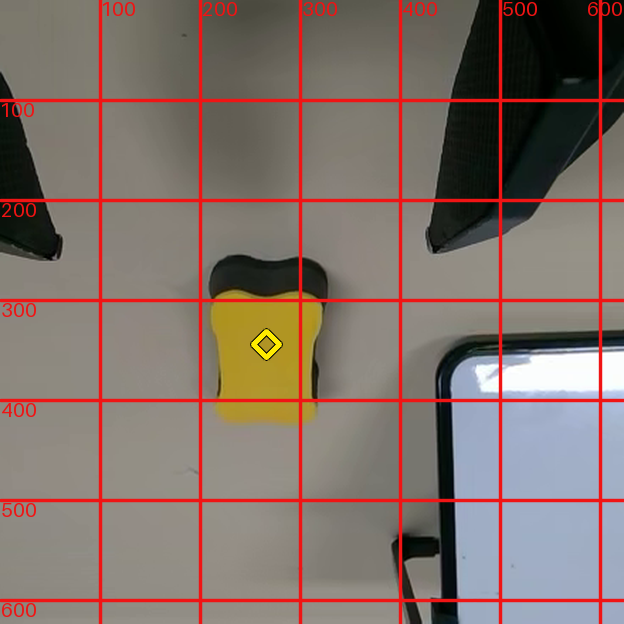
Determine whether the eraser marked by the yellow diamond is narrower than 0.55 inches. No.
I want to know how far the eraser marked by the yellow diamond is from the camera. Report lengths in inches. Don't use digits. Seven inches.
